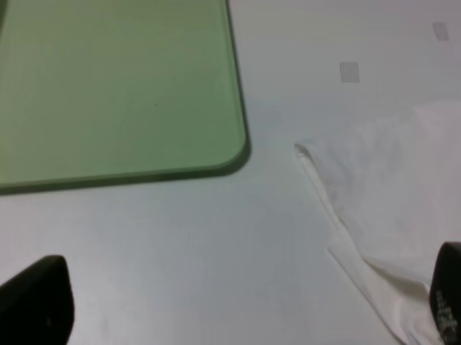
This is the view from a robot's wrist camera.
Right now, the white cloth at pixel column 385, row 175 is 32.3 centimetres from the gripper tips.
